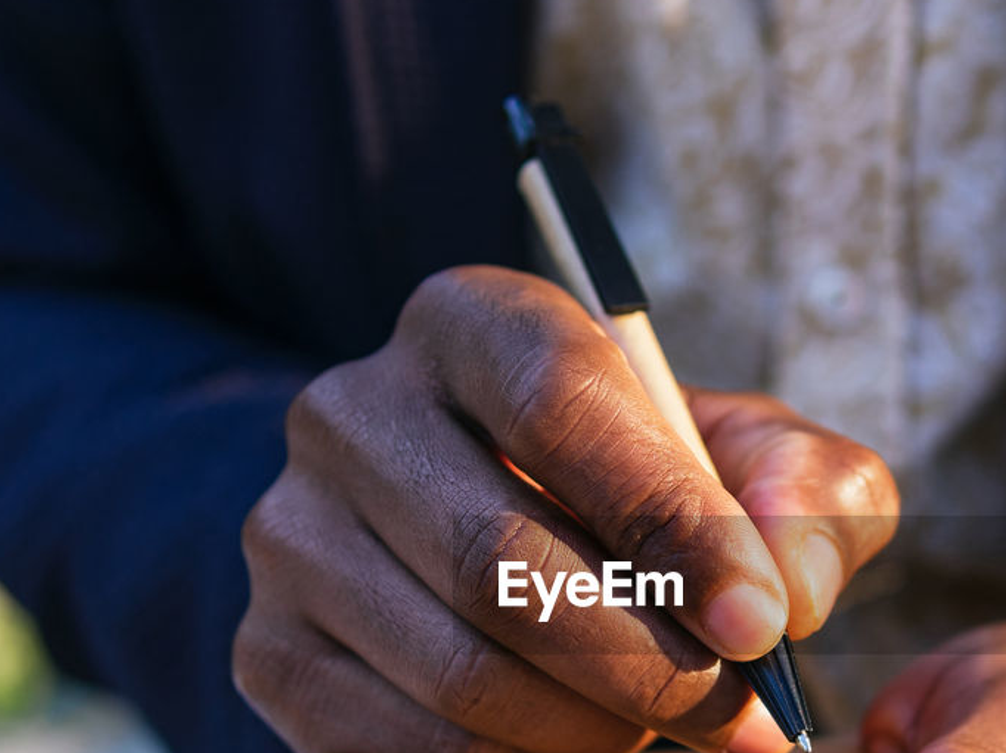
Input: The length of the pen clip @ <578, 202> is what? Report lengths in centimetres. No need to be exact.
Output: 4
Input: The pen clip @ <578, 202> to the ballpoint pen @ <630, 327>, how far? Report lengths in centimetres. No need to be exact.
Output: 3
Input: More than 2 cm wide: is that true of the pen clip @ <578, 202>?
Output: No.
